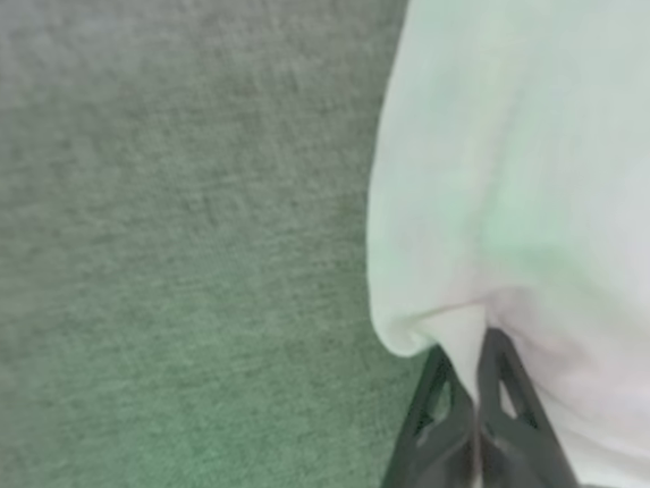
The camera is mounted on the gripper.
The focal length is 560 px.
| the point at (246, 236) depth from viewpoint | 8.6 centimetres |
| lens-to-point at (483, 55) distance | 7.6 centimetres |
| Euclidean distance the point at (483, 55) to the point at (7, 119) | 6.5 centimetres |
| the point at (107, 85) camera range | 8.5 centimetres |
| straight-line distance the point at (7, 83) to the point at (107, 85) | 1.3 centimetres |
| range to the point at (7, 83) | 8.7 centimetres |
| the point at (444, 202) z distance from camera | 8.3 centimetres |
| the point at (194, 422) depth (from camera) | 9.4 centimetres |
